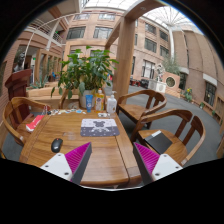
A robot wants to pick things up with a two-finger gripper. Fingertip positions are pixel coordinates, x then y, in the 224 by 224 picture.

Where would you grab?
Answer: [[49, 146], [63, 146]]

